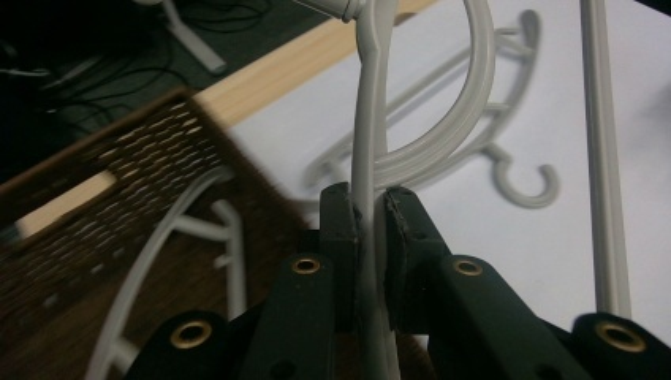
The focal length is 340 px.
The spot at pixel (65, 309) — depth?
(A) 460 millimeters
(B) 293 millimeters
B
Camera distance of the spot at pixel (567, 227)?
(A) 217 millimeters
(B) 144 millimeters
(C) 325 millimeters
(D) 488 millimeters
C
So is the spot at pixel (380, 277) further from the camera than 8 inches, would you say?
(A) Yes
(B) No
B
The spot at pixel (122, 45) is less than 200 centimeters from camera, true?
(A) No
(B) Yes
B
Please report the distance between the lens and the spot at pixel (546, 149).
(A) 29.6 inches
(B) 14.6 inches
B
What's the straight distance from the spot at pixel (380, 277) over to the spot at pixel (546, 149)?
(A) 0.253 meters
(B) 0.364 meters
B
